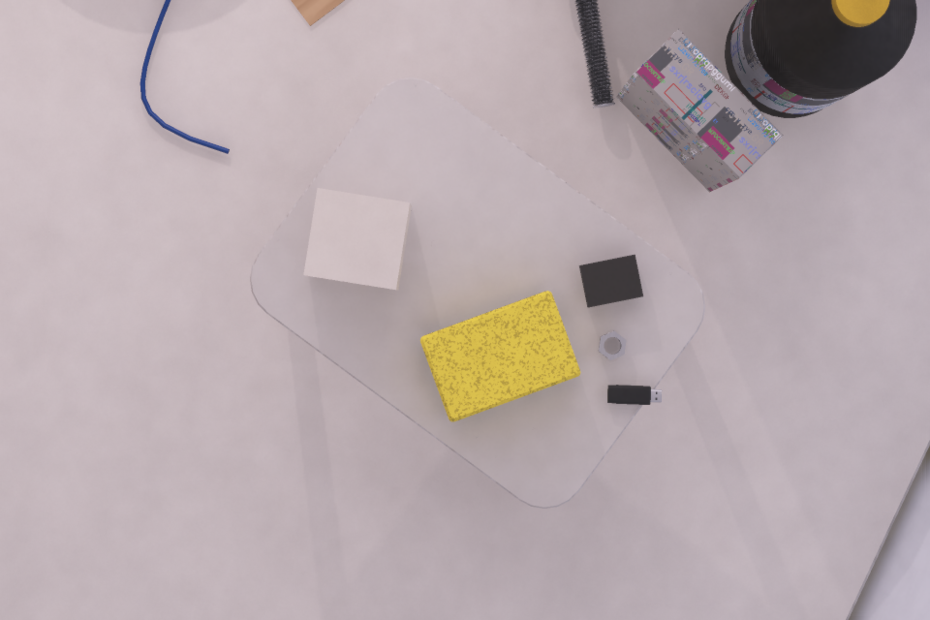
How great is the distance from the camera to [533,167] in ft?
5.15

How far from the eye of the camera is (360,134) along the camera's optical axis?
1570 mm

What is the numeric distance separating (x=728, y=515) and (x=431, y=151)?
0.33 m

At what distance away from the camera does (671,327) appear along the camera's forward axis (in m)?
1.57

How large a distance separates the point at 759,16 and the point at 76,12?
483 millimetres

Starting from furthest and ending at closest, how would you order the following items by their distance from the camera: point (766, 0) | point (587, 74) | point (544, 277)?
point (587, 74)
point (544, 277)
point (766, 0)

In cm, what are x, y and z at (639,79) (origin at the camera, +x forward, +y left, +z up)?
(151.7, -10.6, 13.9)

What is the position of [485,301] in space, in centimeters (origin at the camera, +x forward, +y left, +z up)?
(157.0, -1.3, 0.5)

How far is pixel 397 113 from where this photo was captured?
1.57 meters

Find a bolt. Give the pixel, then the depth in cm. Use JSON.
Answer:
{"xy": [595, 52], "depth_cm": 167.1}

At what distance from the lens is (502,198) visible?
1.57m

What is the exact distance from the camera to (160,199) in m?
1.69

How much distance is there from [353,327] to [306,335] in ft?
0.10

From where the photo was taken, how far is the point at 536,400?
157.0 centimetres

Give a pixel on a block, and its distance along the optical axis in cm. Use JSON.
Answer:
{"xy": [357, 238], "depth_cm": 151.8}

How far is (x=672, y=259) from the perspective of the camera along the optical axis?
169.2 cm

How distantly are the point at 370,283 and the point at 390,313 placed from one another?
2.19 inches

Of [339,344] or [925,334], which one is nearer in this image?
[339,344]

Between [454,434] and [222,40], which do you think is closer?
[454,434]
